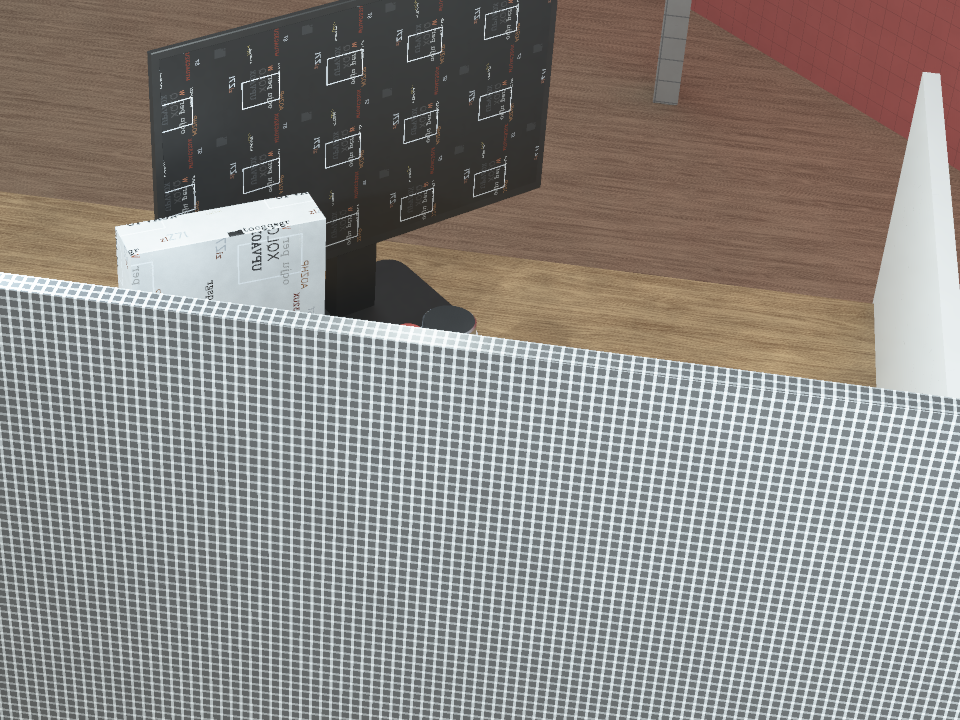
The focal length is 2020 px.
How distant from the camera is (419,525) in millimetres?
1569

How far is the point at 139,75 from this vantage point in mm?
4736

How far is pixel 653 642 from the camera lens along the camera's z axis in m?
1.608

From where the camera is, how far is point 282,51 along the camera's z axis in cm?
212.6

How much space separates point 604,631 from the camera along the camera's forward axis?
1608 mm

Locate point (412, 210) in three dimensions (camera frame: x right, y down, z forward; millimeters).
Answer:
(-79, -176, 2369)

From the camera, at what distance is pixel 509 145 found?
7.904ft

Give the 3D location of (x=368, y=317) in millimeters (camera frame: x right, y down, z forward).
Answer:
(-133, -51, 2410)

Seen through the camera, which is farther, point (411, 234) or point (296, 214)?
point (411, 234)

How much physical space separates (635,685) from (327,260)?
0.882 m

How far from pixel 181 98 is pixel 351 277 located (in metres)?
0.381

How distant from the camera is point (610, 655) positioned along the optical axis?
5.323ft

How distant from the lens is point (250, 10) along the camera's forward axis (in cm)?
503.0

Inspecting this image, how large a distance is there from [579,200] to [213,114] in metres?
2.352

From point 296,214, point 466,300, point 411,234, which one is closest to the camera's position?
point 296,214

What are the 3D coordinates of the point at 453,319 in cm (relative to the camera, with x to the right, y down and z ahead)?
(-2.9, -4.5, 223.9)

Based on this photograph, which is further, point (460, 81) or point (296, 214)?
point (460, 81)

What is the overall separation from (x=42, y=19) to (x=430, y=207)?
2813 millimetres

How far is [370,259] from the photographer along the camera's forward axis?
238.5 cm

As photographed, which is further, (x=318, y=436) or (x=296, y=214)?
(x=296, y=214)

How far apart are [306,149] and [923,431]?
0.966 m

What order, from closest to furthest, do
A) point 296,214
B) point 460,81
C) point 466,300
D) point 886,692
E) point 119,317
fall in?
1. point 119,317
2. point 886,692
3. point 296,214
4. point 460,81
5. point 466,300

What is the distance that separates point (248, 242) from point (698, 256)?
2307 millimetres
